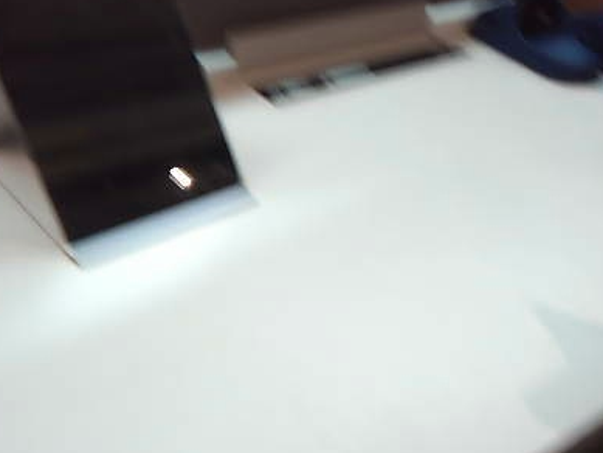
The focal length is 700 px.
- point (59, 331)-to-point (555, 75) depth gap: 20.3 in
- point (306, 410)-to-point (434, 42) depth gap: 26.7 in
- point (592, 329)-to-point (254, 160) depth gap: 8.2 in
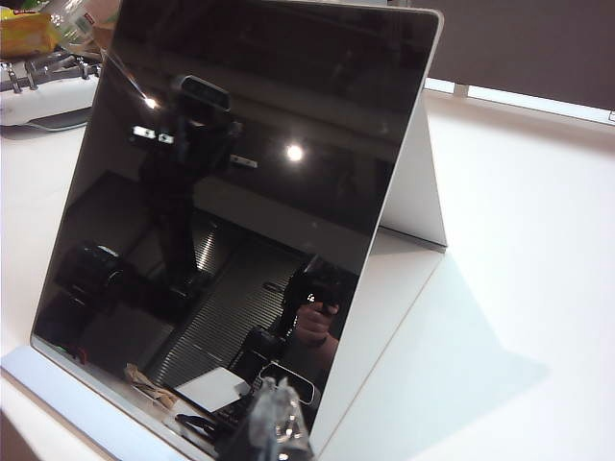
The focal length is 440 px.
- point (474, 409)-to-point (476, 218) depth gap: 6.5 in
- point (430, 232)-to-point (555, 162) depth gap: 6.1 in
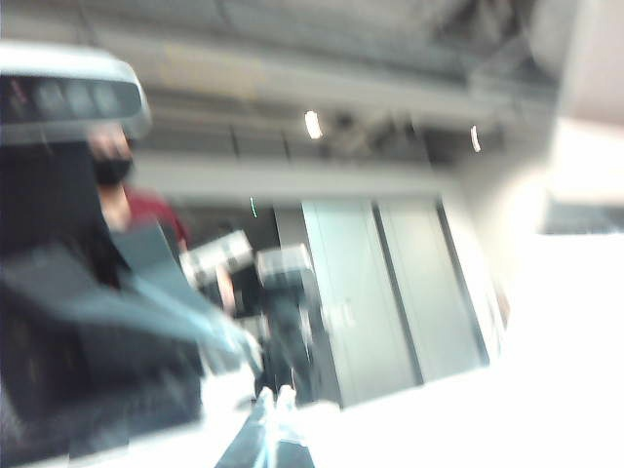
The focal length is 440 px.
- point (492, 450)-to-point (531, 293) depth gap: 3.6 in
